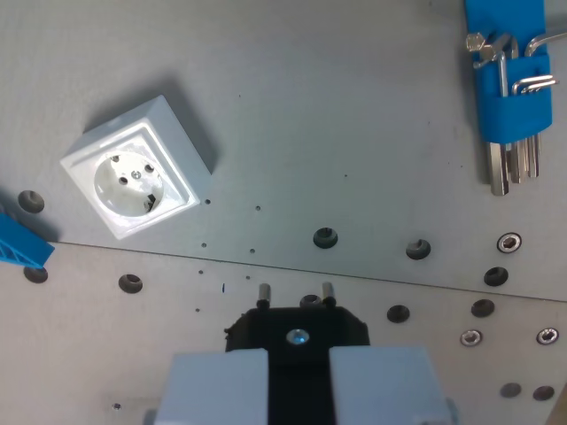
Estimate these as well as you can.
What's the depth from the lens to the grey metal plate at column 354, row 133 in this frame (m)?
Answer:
Roughly 0.361 m.
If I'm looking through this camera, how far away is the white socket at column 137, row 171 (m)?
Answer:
Roughly 0.334 m.
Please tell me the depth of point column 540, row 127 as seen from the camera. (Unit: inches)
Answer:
Roughly 13.4 in.
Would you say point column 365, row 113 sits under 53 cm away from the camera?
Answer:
Yes.
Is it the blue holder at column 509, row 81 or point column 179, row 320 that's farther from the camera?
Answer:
Point column 179, row 320.
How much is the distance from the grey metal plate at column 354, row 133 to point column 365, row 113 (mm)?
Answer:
Roughly 15 mm.
